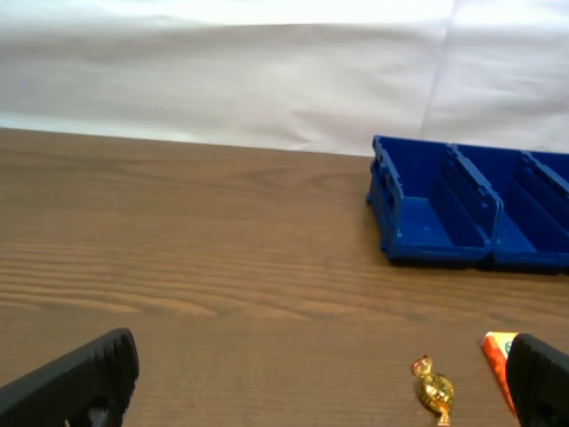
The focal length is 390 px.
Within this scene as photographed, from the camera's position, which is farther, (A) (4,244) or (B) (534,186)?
(B) (534,186)

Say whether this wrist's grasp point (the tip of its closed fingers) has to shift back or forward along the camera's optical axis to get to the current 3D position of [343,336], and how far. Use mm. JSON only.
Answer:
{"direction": "forward", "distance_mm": 211}

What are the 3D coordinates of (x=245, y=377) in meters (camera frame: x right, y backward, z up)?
(-0.027, -0.273, -0.116)

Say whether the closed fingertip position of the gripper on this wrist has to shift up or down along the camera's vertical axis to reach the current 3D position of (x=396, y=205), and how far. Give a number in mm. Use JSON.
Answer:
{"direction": "up", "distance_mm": 43}

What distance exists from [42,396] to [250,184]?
1.453 ft

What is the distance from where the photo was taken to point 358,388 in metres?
0.268

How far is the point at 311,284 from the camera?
1.172 ft

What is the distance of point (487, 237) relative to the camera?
1.174ft

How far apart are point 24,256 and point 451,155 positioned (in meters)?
0.455

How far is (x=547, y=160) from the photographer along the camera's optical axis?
18.66 inches

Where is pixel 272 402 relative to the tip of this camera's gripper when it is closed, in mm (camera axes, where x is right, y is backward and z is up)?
(-16, -162, -91)

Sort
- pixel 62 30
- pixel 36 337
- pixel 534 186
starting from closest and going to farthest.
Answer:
pixel 36 337
pixel 534 186
pixel 62 30

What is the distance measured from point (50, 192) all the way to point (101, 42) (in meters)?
0.227

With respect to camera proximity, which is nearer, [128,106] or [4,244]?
[4,244]

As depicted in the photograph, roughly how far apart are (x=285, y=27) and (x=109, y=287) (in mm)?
391

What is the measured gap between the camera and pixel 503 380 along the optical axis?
0.275 m

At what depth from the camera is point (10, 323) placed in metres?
0.305

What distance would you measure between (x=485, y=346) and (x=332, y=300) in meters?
0.131

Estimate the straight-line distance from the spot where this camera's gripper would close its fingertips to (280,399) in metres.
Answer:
0.188

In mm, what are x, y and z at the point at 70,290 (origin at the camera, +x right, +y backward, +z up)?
(-179, -336, -64)

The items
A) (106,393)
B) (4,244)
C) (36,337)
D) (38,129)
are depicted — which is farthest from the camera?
(38,129)

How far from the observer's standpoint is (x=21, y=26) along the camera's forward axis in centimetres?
54.0

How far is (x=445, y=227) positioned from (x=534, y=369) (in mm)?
388

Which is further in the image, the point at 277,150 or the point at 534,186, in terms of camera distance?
the point at 277,150

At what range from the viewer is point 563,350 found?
302mm

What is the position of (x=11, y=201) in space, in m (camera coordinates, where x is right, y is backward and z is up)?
(-0.299, -0.444, 0.014)

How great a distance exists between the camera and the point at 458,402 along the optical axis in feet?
0.858
